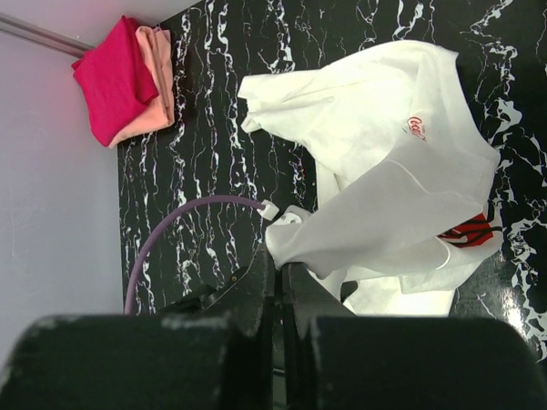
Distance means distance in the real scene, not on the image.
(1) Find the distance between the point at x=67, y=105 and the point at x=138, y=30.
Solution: 27.3 cm
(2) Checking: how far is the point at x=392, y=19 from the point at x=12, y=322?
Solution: 91.1 cm
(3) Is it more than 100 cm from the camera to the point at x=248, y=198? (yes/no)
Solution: No
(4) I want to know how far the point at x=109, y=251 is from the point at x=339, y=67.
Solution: 73.0 cm
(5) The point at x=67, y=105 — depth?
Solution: 87.1 cm
